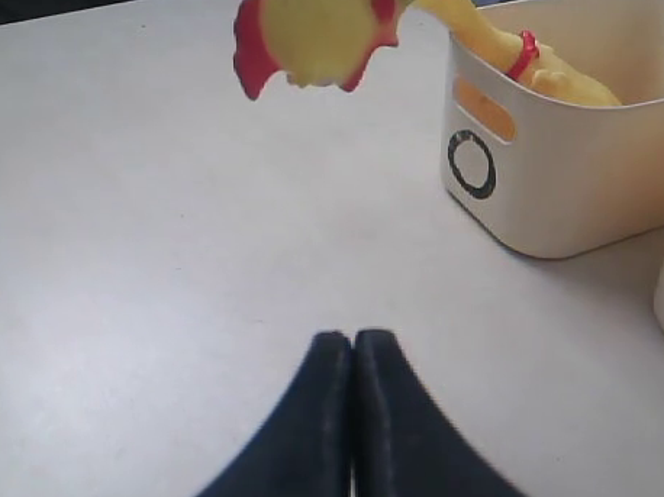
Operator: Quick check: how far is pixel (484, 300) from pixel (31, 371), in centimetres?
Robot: approx 30.7 cm
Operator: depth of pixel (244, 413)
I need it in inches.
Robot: 17.5 in or so.
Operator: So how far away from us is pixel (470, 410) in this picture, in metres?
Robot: About 0.448 m from the camera.
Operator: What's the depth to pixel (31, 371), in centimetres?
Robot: The camera is 46.6 cm from pixel (31, 371).
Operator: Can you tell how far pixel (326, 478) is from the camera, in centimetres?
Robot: Estimated at 7.7 cm.
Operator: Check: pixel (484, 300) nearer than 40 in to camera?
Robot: yes
